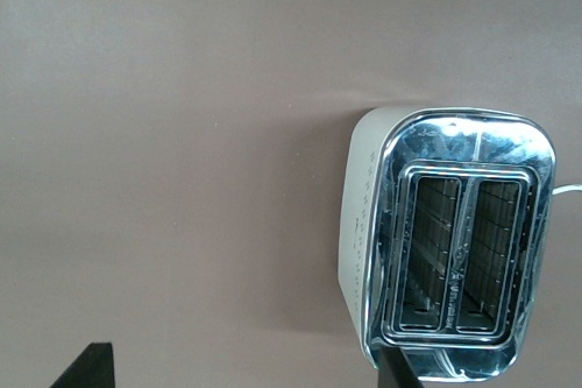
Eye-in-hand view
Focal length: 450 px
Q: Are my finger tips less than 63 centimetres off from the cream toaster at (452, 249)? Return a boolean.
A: True
